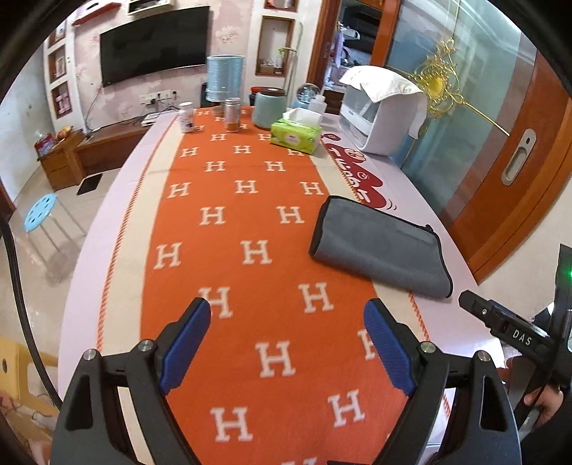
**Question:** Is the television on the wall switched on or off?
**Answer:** The television looks switched off, with a dark screen.

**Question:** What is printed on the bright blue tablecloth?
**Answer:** The tablecloth is orange rather than blue, and it has a repeated white H printed on it.

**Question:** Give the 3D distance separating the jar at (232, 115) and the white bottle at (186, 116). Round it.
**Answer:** Approx. 15 cm.

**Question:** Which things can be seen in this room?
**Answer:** Table with a patterned cloth, dark grey mat, tissue pack, jars, canisters, white appliance, television, stool, wooden door

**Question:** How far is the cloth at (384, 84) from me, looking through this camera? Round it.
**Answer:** Approx. 46 cm.

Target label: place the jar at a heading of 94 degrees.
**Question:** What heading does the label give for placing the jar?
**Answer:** 94 degrees

